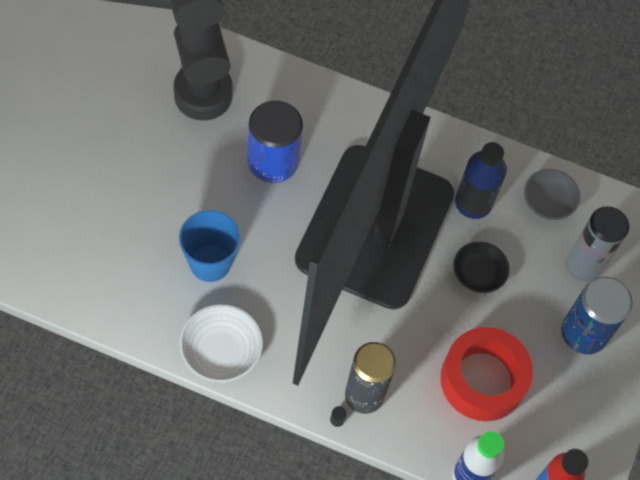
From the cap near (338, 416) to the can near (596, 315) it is 0.35 m.
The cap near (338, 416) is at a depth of 1.66 m.
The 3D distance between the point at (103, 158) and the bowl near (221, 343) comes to 0.33 m.
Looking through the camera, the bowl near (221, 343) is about 1.72 m away.
